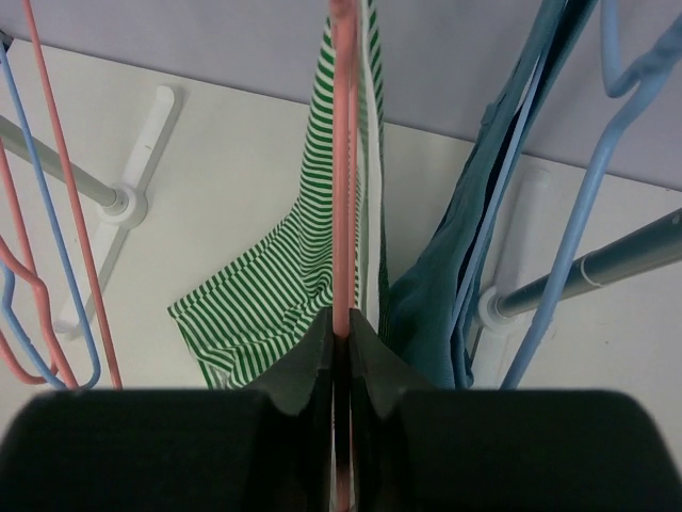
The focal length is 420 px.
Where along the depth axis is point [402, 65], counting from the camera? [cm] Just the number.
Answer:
45.6
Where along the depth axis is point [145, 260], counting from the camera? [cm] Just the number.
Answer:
55.3
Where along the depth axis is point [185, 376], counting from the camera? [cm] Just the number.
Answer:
51.4
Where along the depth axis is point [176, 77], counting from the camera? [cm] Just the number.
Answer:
61.6
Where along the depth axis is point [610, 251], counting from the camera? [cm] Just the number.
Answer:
23.5
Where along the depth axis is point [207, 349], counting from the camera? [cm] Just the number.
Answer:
51.4
